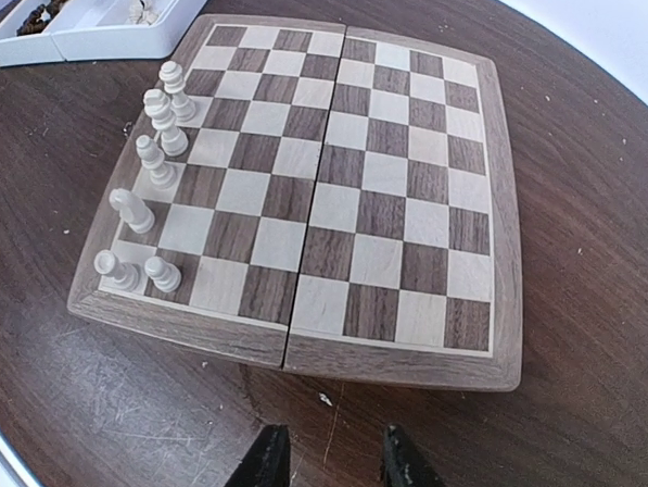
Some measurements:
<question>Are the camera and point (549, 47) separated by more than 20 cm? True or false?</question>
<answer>true</answer>
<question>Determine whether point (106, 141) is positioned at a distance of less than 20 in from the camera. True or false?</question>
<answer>true</answer>
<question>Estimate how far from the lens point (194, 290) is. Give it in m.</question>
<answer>0.201 m</answer>
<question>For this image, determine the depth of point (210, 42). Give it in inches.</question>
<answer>11.0 in</answer>
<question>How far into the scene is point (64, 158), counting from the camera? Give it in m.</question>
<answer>0.258 m</answer>
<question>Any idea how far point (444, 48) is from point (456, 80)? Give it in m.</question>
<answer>0.045 m</answer>
